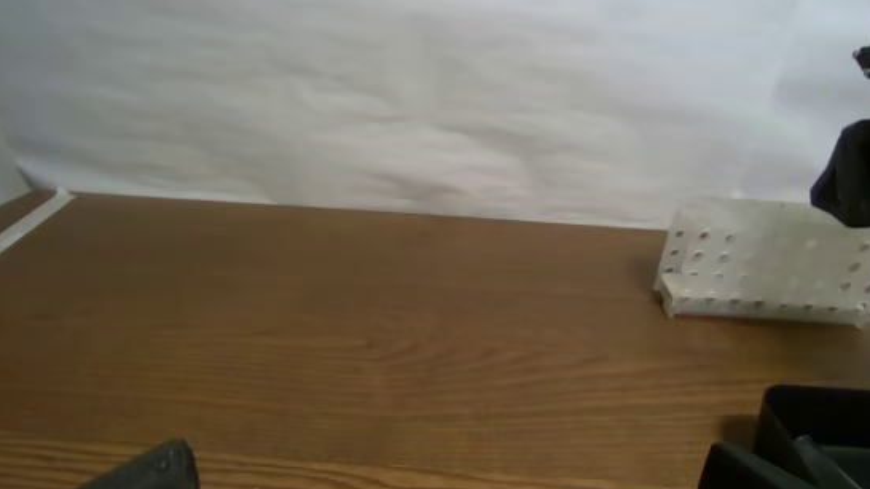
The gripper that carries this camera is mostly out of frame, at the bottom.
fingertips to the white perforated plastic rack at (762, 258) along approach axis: 13.7 inches
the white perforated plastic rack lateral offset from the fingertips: Right 9.8 inches
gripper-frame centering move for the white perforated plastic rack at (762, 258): Right 9.8 inches; down 4.1 inches
